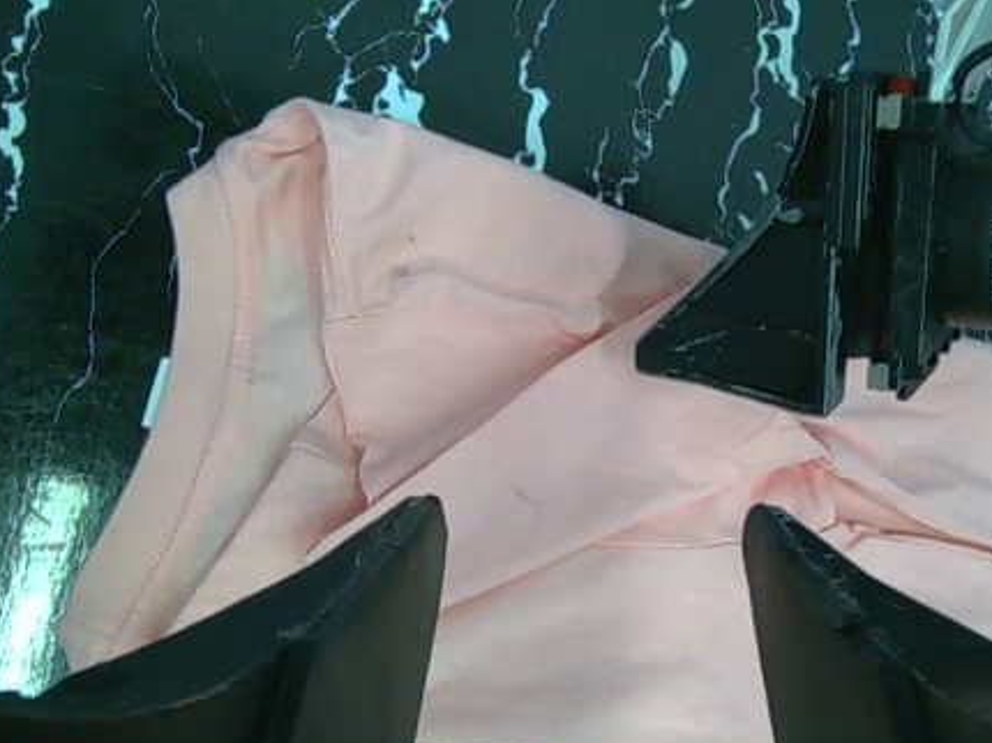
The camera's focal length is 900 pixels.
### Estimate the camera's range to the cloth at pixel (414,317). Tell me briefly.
I'd estimate 13 inches.

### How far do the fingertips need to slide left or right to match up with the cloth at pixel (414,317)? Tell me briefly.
Looks like 3 inches left.

